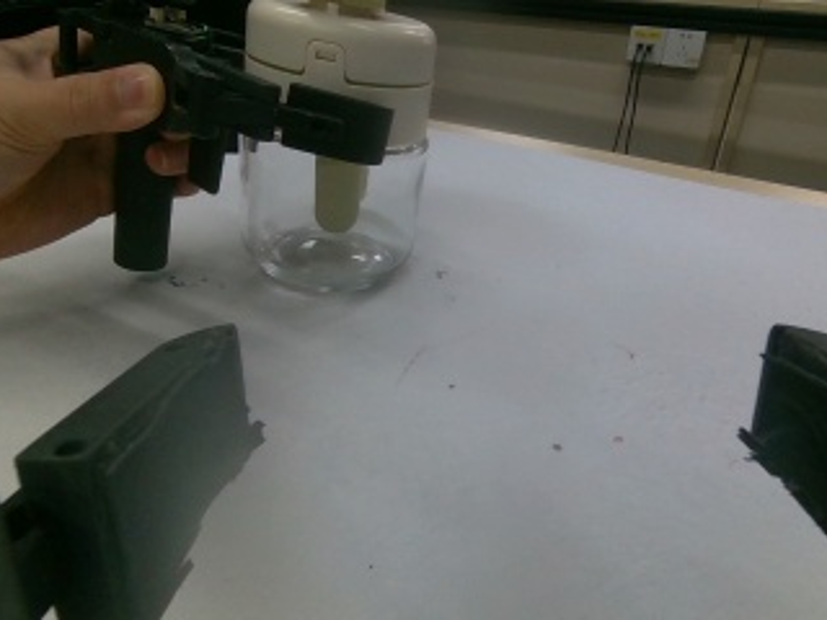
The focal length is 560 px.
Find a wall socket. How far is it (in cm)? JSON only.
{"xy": [675, 45], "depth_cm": 131.3}
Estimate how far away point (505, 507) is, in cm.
16.8
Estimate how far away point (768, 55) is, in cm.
124.4
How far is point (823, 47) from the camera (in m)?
1.195
